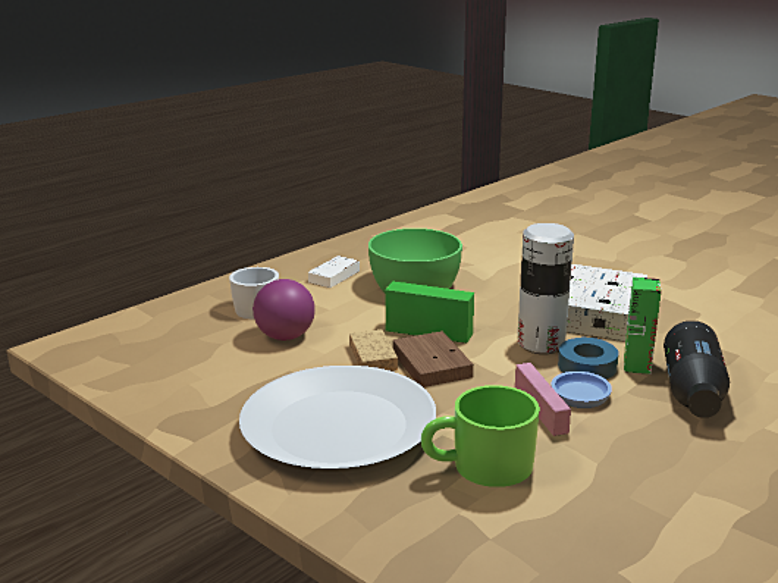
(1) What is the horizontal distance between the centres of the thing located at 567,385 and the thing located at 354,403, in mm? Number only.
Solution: 240
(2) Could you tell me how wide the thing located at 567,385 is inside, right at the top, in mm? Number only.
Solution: 52
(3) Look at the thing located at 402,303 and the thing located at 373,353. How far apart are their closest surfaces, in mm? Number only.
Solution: 25
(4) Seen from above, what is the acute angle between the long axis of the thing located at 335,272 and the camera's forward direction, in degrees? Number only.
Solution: 33
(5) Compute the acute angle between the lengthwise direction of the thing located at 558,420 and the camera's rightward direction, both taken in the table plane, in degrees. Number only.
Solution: 75
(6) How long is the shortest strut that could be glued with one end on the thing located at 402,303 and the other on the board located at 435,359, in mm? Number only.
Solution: 9
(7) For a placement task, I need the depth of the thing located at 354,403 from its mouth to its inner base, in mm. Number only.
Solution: 14
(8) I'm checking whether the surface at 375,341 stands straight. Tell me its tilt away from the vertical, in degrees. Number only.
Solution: 90
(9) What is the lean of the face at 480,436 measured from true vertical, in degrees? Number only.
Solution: 1
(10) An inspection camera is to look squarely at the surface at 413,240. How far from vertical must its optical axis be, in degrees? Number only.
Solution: 85
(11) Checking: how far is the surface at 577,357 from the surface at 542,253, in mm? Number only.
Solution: 113
